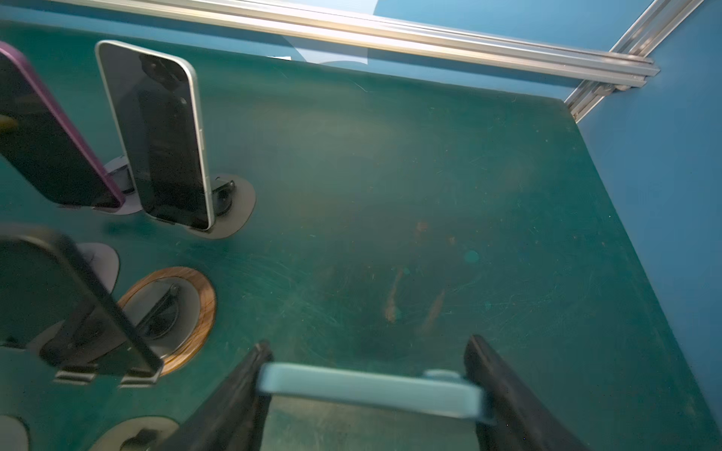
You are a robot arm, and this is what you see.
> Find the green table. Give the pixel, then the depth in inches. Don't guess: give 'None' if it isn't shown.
column 429, row 196, 13.7 inches
